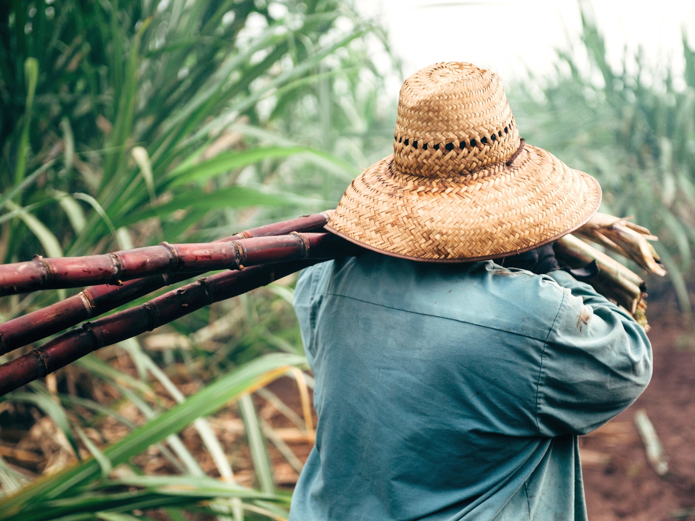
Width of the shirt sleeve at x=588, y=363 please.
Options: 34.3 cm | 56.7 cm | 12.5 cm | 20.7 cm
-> 20.7 cm
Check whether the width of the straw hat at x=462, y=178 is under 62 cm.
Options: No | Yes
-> Yes
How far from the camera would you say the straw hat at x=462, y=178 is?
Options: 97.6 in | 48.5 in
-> 48.5 in
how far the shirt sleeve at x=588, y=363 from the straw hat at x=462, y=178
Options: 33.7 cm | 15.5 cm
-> 33.7 cm
